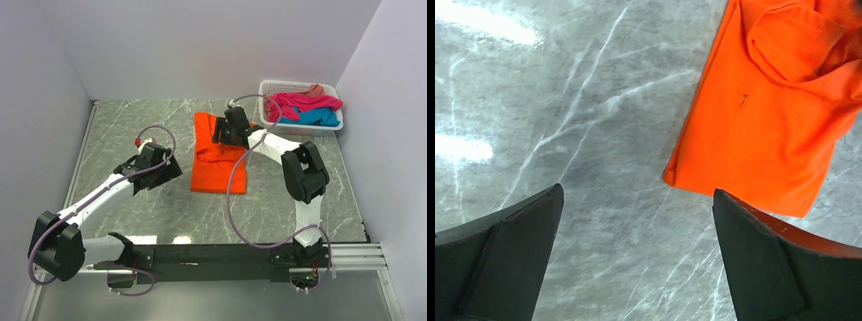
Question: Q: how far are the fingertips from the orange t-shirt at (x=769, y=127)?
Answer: About 18.6 cm.

